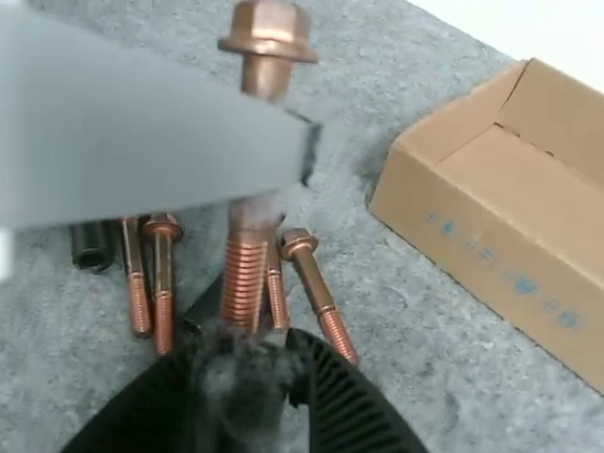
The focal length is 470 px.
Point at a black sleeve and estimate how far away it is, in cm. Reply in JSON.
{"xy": [90, 246], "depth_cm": 22.4}
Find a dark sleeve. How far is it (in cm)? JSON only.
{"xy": [235, 426], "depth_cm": 10.7}
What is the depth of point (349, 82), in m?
0.36
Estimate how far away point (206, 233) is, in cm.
25.3
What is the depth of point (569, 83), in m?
0.30
